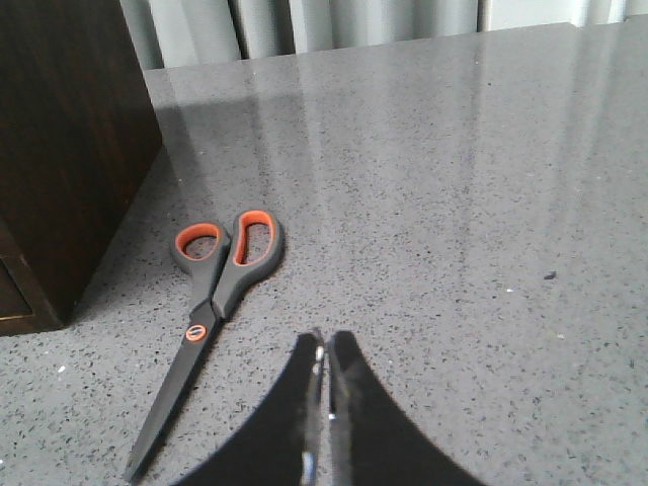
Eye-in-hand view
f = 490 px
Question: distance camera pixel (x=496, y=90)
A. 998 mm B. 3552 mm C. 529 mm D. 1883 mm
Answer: C.

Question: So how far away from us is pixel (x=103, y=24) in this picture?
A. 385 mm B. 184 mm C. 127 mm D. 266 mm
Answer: A.

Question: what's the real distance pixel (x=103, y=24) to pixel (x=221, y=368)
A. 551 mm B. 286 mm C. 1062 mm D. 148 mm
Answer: B.

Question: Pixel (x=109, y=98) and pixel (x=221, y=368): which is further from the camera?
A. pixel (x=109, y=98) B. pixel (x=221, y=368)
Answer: A.

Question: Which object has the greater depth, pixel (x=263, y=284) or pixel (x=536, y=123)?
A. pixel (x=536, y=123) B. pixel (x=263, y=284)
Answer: A.

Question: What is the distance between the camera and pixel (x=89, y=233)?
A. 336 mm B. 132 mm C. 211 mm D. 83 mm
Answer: A.

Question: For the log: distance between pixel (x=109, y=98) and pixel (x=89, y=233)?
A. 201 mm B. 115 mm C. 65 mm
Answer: B.

